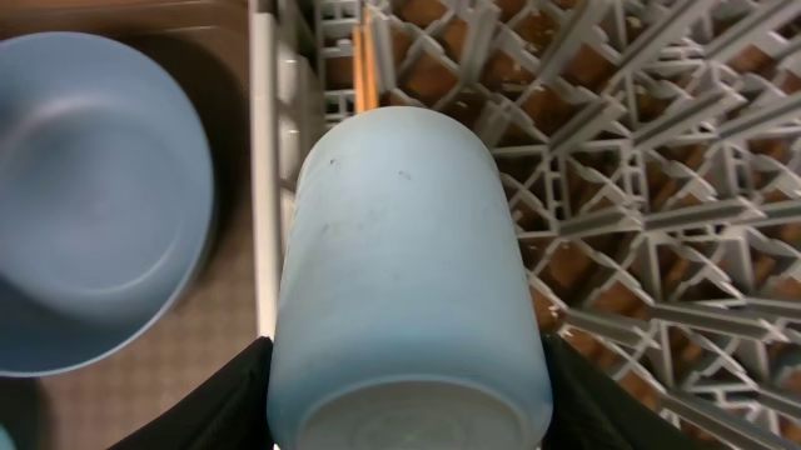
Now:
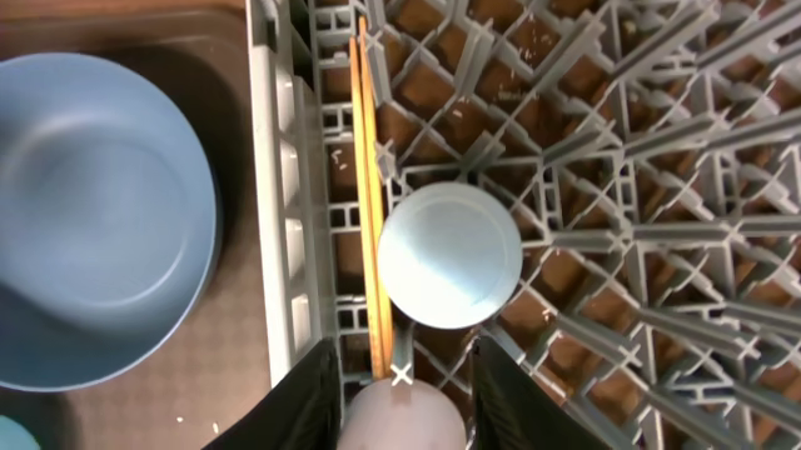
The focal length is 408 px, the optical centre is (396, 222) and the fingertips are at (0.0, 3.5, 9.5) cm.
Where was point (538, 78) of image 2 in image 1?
[542, 67]
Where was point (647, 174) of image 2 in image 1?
[657, 166]
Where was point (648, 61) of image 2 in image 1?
[654, 50]
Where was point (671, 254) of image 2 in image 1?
[684, 246]
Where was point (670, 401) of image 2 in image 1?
[689, 402]
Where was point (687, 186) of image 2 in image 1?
[699, 175]
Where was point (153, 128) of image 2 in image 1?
[155, 112]
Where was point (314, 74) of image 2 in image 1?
[318, 60]
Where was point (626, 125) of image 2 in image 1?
[634, 116]
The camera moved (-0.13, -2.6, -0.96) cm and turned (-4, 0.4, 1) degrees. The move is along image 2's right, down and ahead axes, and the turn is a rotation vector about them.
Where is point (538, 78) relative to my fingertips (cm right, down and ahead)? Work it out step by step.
Match in image 1: (542, 67)
Lens distortion: small
Corrected for the turn = (542, 67) rotated by (4, -0.4, -1) degrees = (540, 31)
Disparity in y = 31 − 78 = -47 px
Pixels from centre = 31 − 222 = -191 px
Depth = (focal length × move down − pixels from centre × move ahead) / disparity = (408 × (-2.6) − (-191) × (-0.96)) / (-47) = (-1060.8 − 183.36) / (-47) = -1244.16 / (-47) = 26.5 cm
Right of the camera ≈ 9.3 cm
Down from the camera ≈ -9.5 cm
From the fingertips = (right, down, depth) − fingertips = (9.3, -9.5, 26.5) − (0.0, 3.5, 9.5) = (9.3, -13.0, 17.0) cm
Is that point where the fingertips would close? no
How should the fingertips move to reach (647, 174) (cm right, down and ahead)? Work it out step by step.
Match in image 1: (657, 166)
Lens distortion: small
Corrected for the turn = (657, 166) rotated by (4, -0.4, -1) degrees = (655, 132)
Disparity in y = 132 − 174 = -42 px
Pixels from centre = 132 − 222 = -90 px
Depth = (focal length × move down − pixels from centre × move ahead) / disparity = (408 × (-2.6) − (-90) × (-0.96)) / (-42) = (-1060.8 − 86.4) / (-42) = -1147.2 / (-42) = 27.3 cm
Right of the camera ≈ 16.9 cm
Down from the camera ≈ -3.3 cm
From the fingertips = (right, down, depth) − fingertips = (16.9, -3.3, 27.3) − (0.0, 3.5, 9.5) = (16.9, -6.8, 17.8) cm
Is that point where the fingertips would close? no
